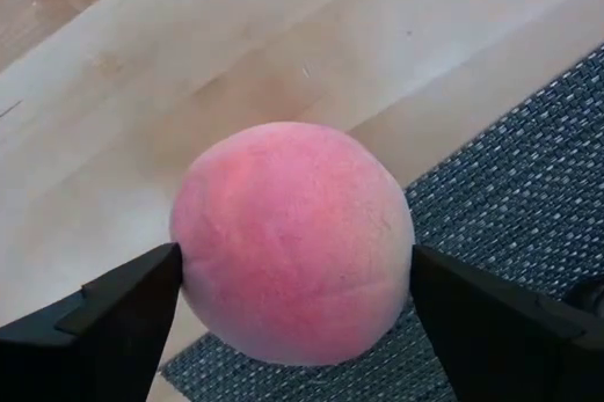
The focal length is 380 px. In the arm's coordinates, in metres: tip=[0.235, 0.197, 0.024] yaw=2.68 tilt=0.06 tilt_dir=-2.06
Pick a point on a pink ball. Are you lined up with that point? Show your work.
Pink ball: at (292, 242)
Where the gripper would land: (302, 261)
Gap right in the image ≈ -0.004 m
Gap up in the image ≈ 0.010 m
Image right, in the arm's axes = (cos(yaw), sin(yaw)) = (cos(2.68), sin(2.68)) = (-0.895, 0.445)
Image up, in the arm's axes = (-sin(yaw), cos(yaw)) = (-0.445, -0.895)
Move = gap right × image right + gap up × image up = -0.004 × (-0.895, 0.445) + 0.010 × (-0.445, -0.895) = (-0.001, -0.011) m
Goal = tip + move = (0.235, 0.197) + (-0.001, -0.011) = (0.234, 0.186) m
Distance to move = √((-0.001)² + (-0.011)²) = 0.011 m
Lined up (within 0.02 m)? 0.011 < 0.02, so yes
